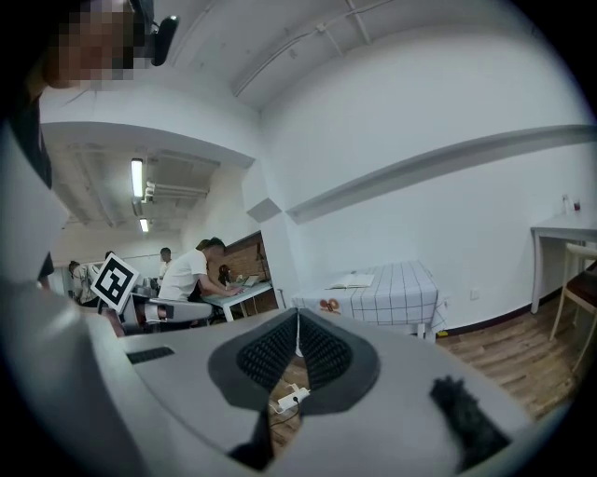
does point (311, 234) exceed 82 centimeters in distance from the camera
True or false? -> true
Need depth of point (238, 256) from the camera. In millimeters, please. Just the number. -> 2419
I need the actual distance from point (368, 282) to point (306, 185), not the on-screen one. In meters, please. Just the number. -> 0.989
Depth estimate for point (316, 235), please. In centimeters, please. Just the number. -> 144.2
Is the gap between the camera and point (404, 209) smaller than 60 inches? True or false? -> true
